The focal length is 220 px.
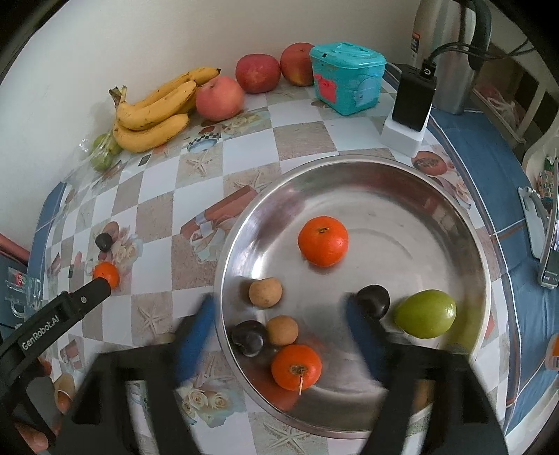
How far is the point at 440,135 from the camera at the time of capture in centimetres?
21.0

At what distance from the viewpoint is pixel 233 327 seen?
0.500ft

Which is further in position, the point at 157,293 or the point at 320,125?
the point at 320,125

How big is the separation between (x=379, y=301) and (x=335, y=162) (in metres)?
0.123

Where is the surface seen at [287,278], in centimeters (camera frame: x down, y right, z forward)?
(3.3, 0.8, 18.3)

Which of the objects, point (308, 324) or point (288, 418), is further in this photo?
point (308, 324)

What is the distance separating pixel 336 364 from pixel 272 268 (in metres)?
0.100

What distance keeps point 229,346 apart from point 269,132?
0.241 metres

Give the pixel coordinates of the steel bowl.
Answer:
(465, 224)

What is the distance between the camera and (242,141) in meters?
0.250

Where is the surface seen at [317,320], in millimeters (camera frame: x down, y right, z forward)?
(65, 32, 167)

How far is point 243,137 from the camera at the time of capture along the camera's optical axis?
0.832ft

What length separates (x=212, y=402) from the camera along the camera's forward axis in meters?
0.153

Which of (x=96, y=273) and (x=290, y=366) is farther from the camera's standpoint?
(x=96, y=273)

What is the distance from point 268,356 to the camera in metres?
0.154

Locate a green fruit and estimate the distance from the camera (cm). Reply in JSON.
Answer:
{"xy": [425, 313], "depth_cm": 12.3}

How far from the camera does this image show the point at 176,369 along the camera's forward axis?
0.203 feet

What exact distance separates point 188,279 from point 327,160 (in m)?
0.176

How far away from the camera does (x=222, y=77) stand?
234mm
